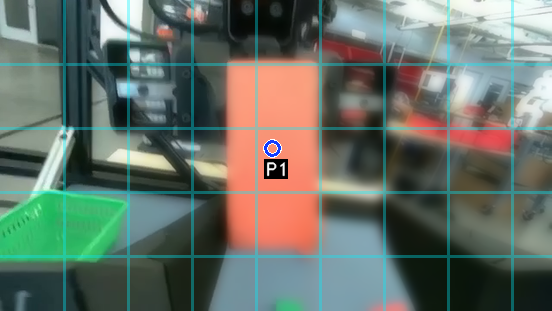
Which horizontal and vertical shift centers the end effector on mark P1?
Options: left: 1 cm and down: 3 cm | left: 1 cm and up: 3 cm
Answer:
left: 1 cm and up: 3 cm
